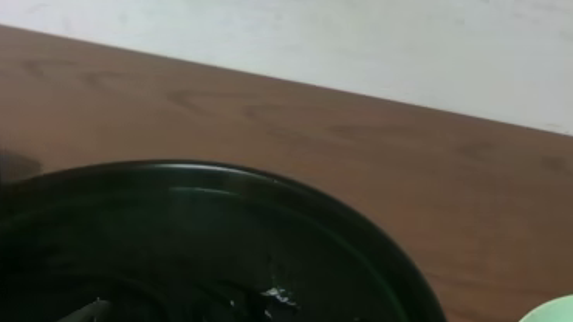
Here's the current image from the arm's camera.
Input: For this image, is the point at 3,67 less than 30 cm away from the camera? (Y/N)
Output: N
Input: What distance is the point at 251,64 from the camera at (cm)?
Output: 66.4 cm
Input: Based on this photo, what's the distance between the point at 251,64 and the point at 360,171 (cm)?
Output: 25.9 cm
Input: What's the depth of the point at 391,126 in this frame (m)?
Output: 0.556 m
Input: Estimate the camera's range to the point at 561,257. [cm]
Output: 36.6 cm
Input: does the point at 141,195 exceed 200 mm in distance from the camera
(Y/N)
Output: Y
